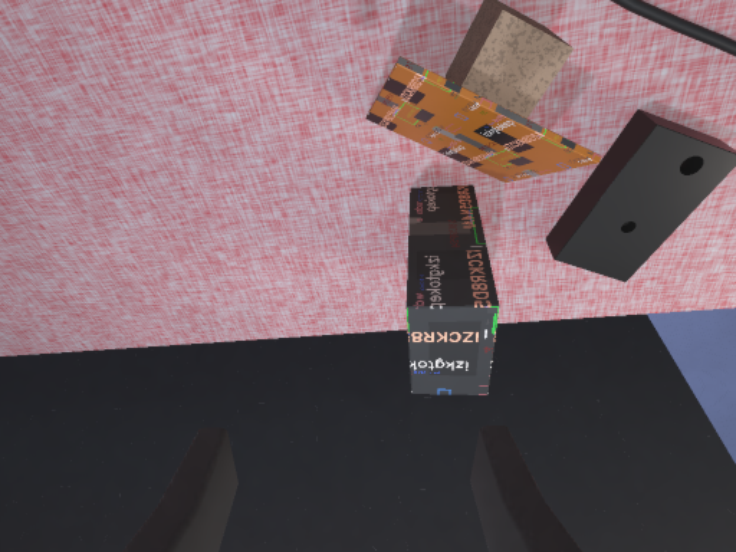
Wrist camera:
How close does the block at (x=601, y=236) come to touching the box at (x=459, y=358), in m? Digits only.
0.062
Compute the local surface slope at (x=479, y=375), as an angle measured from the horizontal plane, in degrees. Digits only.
0
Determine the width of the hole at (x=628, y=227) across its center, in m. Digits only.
0.010
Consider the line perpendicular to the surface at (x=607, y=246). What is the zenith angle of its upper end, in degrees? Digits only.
0
